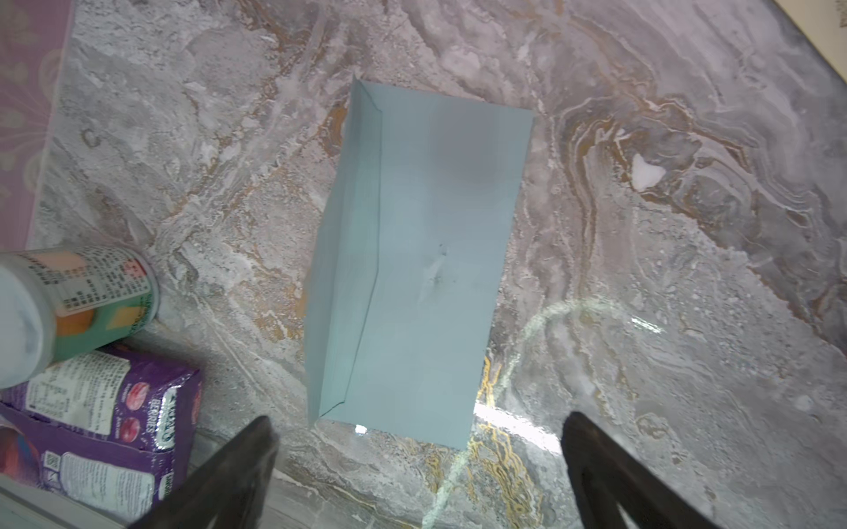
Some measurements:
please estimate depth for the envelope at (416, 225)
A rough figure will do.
It's roughly 20 cm from the lens.
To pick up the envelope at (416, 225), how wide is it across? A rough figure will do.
It's about 13 cm across.
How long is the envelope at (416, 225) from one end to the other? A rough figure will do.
It comes to about 22 cm.
